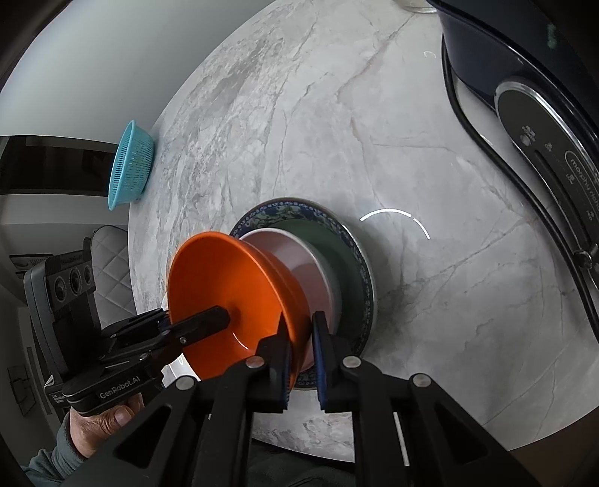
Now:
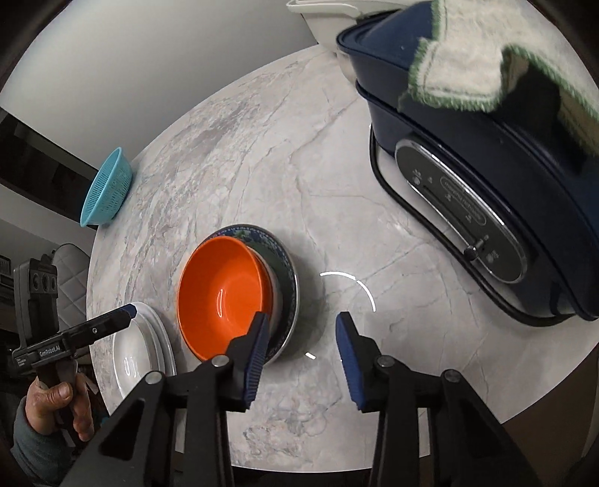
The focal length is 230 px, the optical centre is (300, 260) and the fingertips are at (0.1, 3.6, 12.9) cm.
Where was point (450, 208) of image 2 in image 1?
[569, 194]
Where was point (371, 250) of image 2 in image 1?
[461, 228]
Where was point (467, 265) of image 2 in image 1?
[574, 269]
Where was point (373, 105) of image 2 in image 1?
[457, 21]
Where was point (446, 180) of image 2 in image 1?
[574, 157]
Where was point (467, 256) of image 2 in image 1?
[577, 259]
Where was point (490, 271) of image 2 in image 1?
[594, 284]
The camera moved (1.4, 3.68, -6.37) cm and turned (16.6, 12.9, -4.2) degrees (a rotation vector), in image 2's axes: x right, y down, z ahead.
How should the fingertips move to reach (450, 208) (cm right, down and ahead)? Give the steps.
Same point in image 1: (569, 194)
Lens distortion: too large to triangulate
Depth by eye ≈ 15.9 cm
Right of the camera ≈ 12.5 cm
Down from the camera ≈ -4.3 cm
From the fingertips = (right, down, depth) - fingertips = (12.5, -4.3, 15.9) - (0.1, 3.6, 12.9) = (12.4, -7.9, 3.0) cm
Would closing now pinch that exact spot? no
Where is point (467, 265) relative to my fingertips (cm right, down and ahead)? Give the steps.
Same point in image 1: (574, 269)
Lens distortion: too large to triangulate
Depth by eye ≈ 15.8 cm
Right of the camera ≈ 14.3 cm
Down from the camera ≈ 0.5 cm
From the fingertips = (right, down, depth) - fingertips = (14.3, 0.5, 15.8) - (0.1, 3.6, 12.9) = (14.2, -3.1, 2.9) cm
Would closing now pinch that exact spot? no
